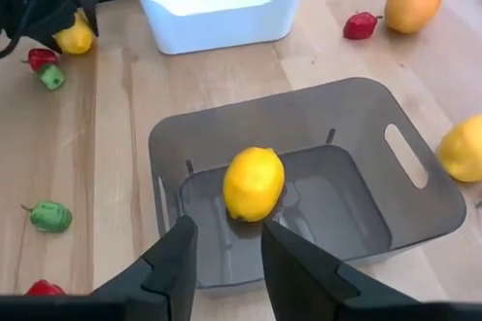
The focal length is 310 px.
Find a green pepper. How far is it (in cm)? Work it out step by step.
Location: (51, 215)
Endpoints: (47, 200), (47, 231)
Apparent span = 231 - 200 = 31 px
Real span ≈ 2.9 cm
Depth = focal length × real span / apparent span = 310 × 2.9 / 31 = 29.0 cm
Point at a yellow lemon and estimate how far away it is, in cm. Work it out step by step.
Location: (254, 180)
Endpoints: (248, 221), (258, 148)
Apparent span = √((258 - 248)² + (221 - 148)²) = 74 px
Real span ≈ 6.2 cm
Depth = focal length × real span / apparent span = 310 × 6.2 / 74 = 26.0 cm
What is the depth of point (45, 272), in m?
0.29
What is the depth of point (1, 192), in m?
0.34
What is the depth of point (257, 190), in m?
0.25
